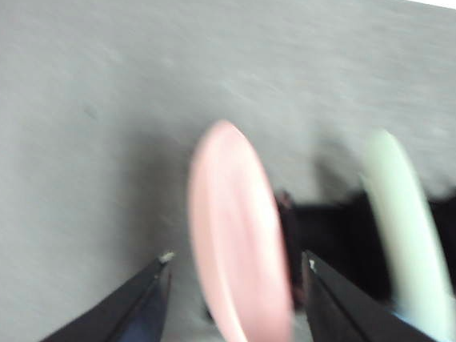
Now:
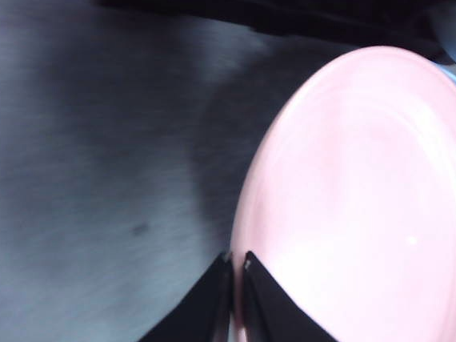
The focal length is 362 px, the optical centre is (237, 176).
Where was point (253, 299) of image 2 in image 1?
on the gripper
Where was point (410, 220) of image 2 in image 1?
out of view
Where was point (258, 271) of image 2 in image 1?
on the gripper
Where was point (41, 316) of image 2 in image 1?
out of view
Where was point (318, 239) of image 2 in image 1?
out of view
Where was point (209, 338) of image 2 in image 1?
on the gripper
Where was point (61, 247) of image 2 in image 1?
out of view
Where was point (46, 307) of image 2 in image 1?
out of view
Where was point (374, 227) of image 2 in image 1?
out of view
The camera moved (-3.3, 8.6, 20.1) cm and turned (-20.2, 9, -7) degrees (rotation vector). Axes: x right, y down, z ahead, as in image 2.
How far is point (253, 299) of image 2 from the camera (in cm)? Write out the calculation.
In image 1: it moves with the camera, so can't triangulate
Estimated depth ≈ 9.2 cm
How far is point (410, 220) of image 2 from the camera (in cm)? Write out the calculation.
In image 1: out of view, so can't triangulate
Estimated depth ≈ 21.5 cm
